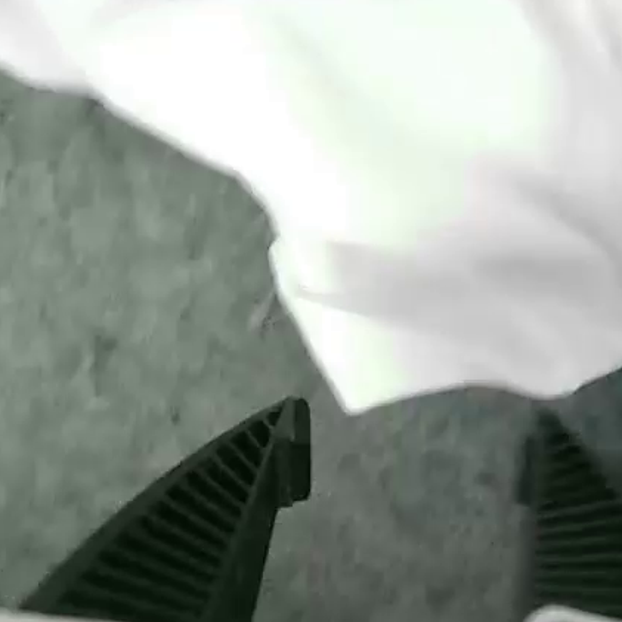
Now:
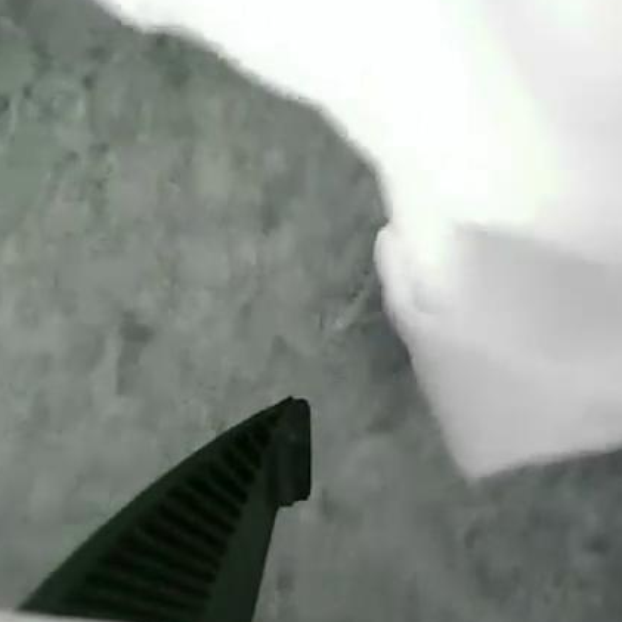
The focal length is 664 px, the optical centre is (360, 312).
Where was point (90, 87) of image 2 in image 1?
[55, 169]
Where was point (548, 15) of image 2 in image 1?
[370, 86]
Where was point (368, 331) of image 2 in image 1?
[280, 324]
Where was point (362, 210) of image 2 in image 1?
[260, 235]
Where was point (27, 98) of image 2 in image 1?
[9, 181]
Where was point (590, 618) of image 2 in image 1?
[489, 540]
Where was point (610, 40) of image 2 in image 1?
[417, 98]
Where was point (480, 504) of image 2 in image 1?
[386, 453]
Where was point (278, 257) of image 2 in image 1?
[204, 276]
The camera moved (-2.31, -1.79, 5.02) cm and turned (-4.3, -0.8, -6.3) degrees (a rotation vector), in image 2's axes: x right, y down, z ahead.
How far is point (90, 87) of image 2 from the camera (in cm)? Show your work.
In image 1: (55, 169)
Lens distortion: small
With the camera's turn undone = (55, 169) rotated by (4.3, 0.8, 6.3) degrees = (80, 84)
Parallax in x = 80 - 90 = -10 px
Pixels from centre = 80 - 360 = -280 px
Depth = (focal length * move right - pixels from centre * move ahead) / parallax = (664 * (-2.31) - (-280) * 5.02) / (-10) = (-1533.84 - (-1405.6)) / (-10) = -128.24 / (-10) = 12.8 cm
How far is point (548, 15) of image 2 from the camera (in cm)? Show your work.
In image 1: (370, 86)
Lens distortion: small
With the camera's turn undone = (370, 86) rotated by (4.3, 0.8, 6.3) degrees = (408, 32)
Parallax in x = 408 - 548 = -140 px
Pixels from centre = 408 - 360 = 48 px
Depth = (focal length * move right - pixels from centre * move ahead) / parallax = (664 * (-2.31) - 48 * 5.02) / (-140) = (-1533.84 - 240.96) / (-140) = -1774.8 / (-140) = 12.7 cm
